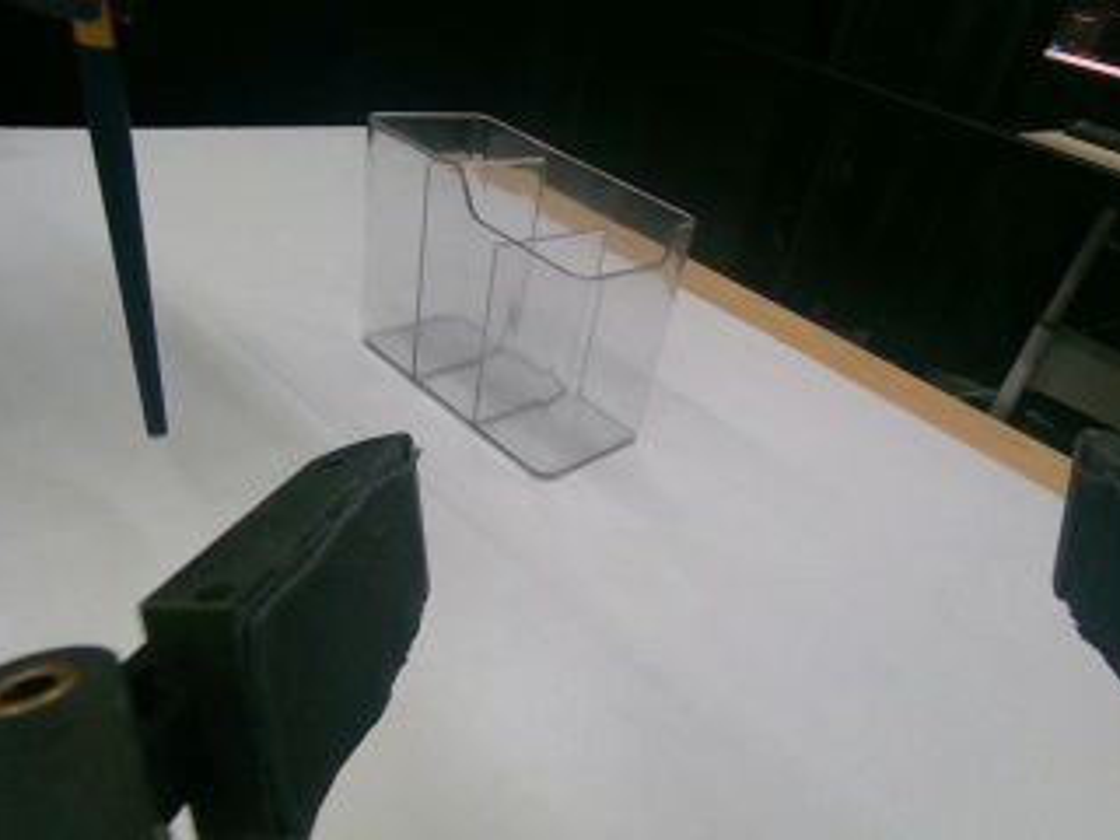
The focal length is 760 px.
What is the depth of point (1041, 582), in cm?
32.2
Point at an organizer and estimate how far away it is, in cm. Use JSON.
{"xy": [523, 250], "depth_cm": 26.3}
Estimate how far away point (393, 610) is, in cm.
8.2
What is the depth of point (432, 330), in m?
0.309
